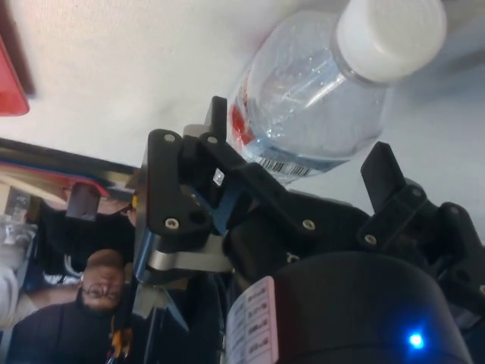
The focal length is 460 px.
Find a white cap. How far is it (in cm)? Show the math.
Location: (388, 38)
Edge pixels: (336, 41), (443, 41)
Size in the image = 443 - 336 = 107 px
True size ≈ 3.4 cm
Depth = focal length · true size / size in the image = 460 · 3.4 / 107 = 14.6 cm
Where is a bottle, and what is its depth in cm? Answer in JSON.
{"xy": [305, 110], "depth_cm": 18.8}
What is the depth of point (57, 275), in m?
2.279
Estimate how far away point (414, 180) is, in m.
0.473
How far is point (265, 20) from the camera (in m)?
0.223
